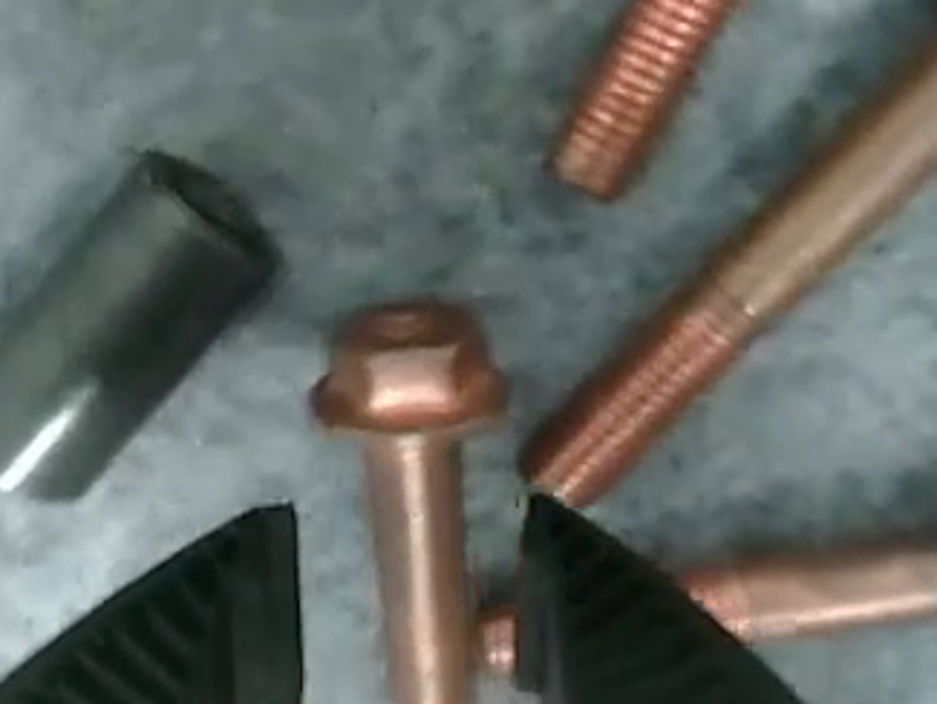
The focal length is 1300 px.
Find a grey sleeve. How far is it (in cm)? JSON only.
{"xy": [108, 324], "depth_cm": 12.6}
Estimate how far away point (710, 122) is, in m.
0.135
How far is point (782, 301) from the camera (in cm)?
13.2
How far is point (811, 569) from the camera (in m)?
0.141
